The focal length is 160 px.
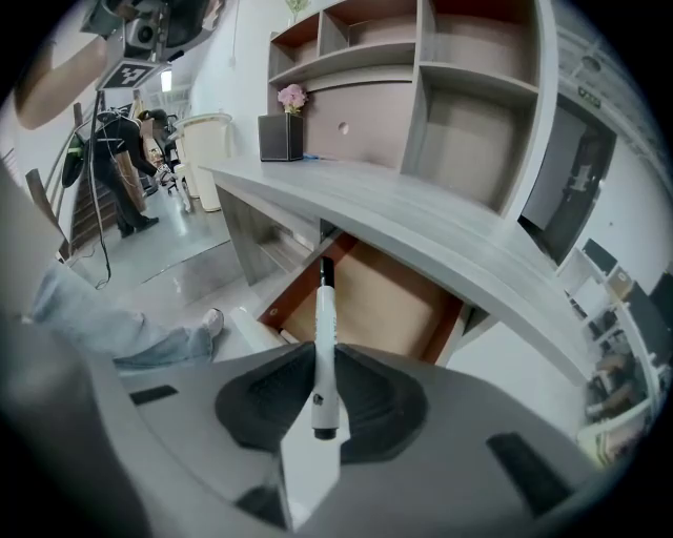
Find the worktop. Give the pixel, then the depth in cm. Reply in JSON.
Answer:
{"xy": [421, 226], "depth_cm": 10.5}

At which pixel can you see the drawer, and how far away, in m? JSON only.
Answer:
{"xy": [373, 306], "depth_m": 0.210}

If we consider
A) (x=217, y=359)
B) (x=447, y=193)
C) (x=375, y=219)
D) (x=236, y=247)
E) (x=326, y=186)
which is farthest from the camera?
(x=236, y=247)

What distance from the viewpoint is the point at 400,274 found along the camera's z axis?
8.76 inches

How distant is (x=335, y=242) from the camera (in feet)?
0.715

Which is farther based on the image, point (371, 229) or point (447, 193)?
point (447, 193)

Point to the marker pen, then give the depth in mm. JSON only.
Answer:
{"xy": [321, 348], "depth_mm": 108}

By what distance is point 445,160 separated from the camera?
1.070ft

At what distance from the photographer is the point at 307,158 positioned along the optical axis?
1.352 feet

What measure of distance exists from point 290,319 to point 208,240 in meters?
0.956

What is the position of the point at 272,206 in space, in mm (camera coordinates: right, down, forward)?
(-103, -112, 263)

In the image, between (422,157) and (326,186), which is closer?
(326,186)

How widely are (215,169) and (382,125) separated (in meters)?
0.504

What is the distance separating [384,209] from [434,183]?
1.126 ft

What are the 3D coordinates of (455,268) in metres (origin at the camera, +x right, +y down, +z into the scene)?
(0.065, 0.000, 0.070)

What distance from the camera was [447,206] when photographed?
165 mm

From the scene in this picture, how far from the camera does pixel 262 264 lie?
0.936 m

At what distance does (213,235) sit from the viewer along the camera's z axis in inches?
34.09

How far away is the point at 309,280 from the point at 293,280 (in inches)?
1.13

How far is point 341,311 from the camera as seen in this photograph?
0.712ft
